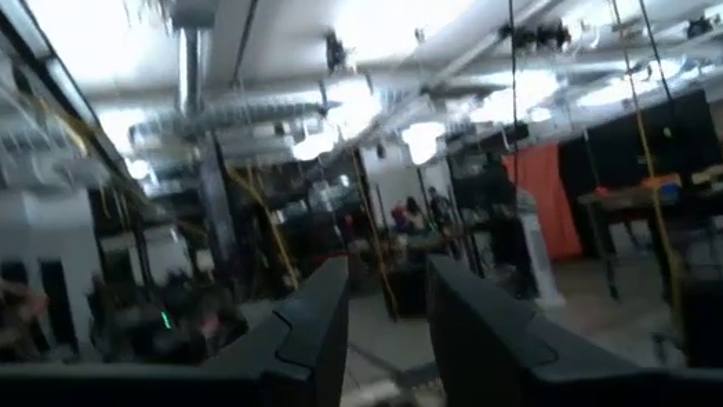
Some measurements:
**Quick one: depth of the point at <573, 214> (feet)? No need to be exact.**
16ft

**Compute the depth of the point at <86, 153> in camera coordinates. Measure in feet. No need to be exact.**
13ft

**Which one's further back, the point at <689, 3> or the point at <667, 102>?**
the point at <689, 3>

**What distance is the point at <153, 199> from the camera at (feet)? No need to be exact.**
14ft

